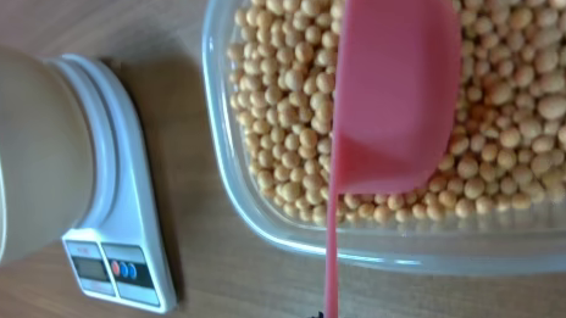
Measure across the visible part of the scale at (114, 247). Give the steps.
Actual span ≈ 21.7 cm
Opposite edges: (75, 55), (126, 304)
Apparent span = √((126 - 75)² + (304 - 55)²) = 254 px
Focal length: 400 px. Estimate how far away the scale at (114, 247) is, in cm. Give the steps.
Depth = focal length · actual span / apparent span = 400 · 21.7 / 254 = 34.2 cm
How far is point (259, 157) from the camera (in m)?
0.155
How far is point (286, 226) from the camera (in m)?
0.152
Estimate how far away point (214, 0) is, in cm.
15.0
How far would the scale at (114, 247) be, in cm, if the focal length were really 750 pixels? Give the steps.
Depth = focal length · actual span / apparent span = 750 · 21.7 / 254 = 64.1 cm
